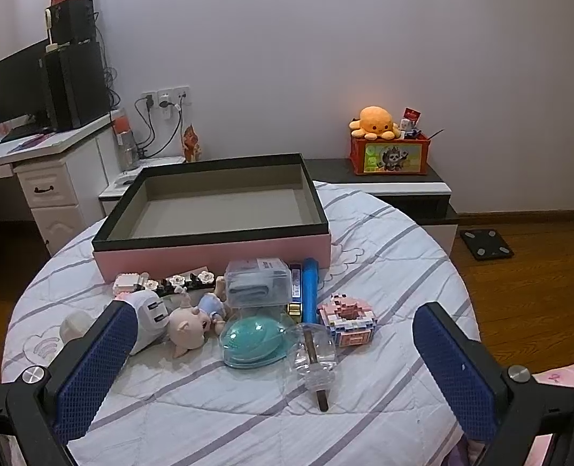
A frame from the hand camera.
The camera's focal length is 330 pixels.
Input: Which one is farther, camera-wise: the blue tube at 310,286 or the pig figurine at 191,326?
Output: The blue tube lies farther out.
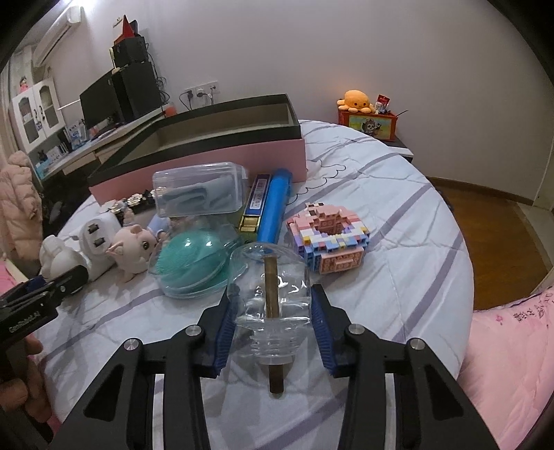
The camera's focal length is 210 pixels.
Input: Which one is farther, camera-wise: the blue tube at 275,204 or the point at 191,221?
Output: The blue tube at 275,204 lies farther out.
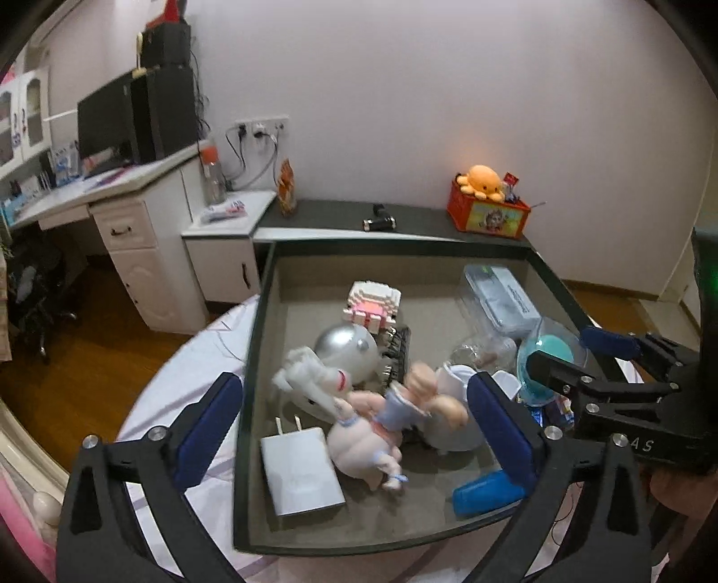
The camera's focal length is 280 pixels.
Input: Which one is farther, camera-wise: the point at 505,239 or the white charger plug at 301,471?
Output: The point at 505,239 lies farther out.
